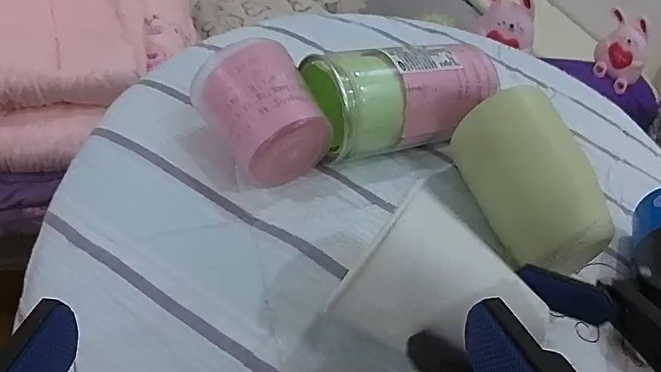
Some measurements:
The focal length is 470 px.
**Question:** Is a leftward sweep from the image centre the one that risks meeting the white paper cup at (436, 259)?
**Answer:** no

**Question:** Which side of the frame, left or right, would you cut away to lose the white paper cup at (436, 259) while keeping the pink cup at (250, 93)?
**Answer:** right

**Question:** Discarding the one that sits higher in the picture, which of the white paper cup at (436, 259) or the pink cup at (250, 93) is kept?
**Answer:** the white paper cup

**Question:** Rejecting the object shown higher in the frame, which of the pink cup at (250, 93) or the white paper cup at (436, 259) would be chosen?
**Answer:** the white paper cup

